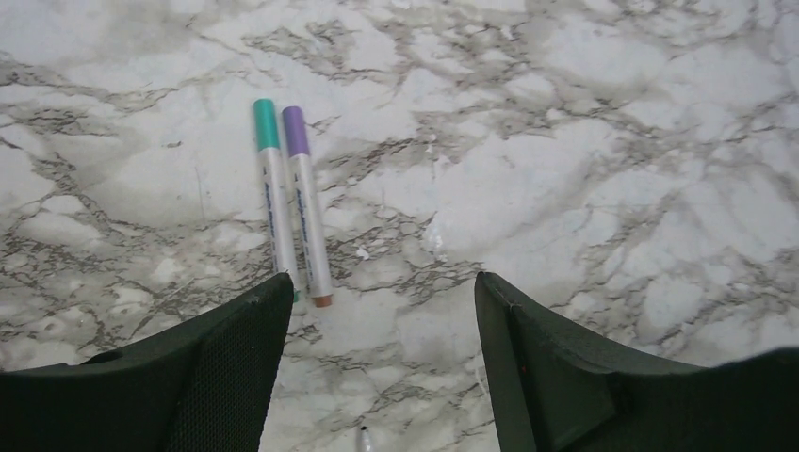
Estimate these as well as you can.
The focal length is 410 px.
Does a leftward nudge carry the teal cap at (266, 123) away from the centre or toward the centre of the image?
away from the centre
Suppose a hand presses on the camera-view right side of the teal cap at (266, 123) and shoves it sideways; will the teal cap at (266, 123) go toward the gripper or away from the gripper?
away from the gripper
